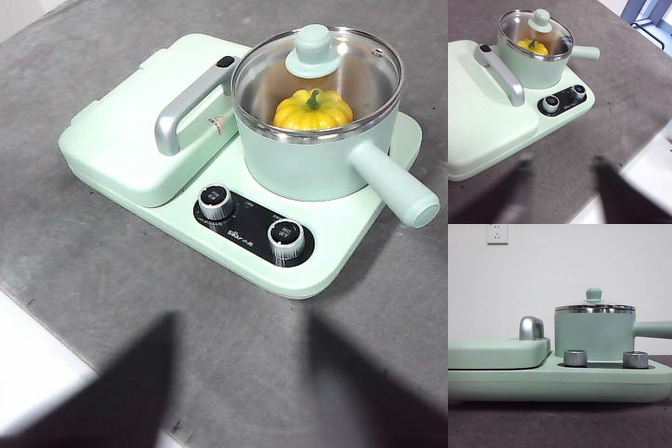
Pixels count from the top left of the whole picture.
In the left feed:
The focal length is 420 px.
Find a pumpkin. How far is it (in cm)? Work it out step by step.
Position in the image: (314, 111)
Edge pixels: (276, 109), (352, 109)
Span in pixels = 352 - 276 = 76 px
Physical span ~ 7.5 cm
Depth = focal length * physical span / span in pixels = 420 * 7.5 / 76 = 41.4 cm
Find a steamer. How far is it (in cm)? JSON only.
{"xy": [310, 163], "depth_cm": 37.5}
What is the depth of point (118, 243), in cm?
49.1
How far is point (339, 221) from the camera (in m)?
0.399
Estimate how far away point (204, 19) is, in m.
0.766
